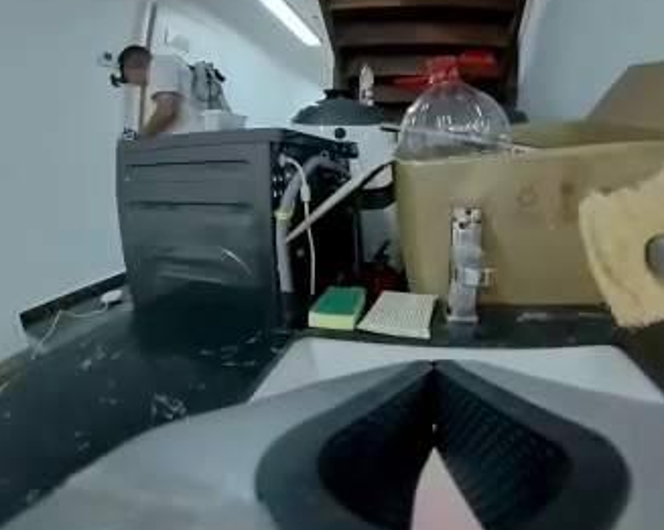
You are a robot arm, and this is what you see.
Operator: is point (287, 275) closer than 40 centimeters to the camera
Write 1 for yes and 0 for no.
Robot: 0
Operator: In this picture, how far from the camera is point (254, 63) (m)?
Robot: about 3.093 meters
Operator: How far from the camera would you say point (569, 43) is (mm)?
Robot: about 870 millimeters
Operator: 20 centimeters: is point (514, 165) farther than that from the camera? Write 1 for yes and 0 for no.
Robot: 1
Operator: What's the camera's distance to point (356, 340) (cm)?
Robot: about 41.5 centimeters
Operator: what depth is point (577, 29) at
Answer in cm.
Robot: about 77.5 centimeters
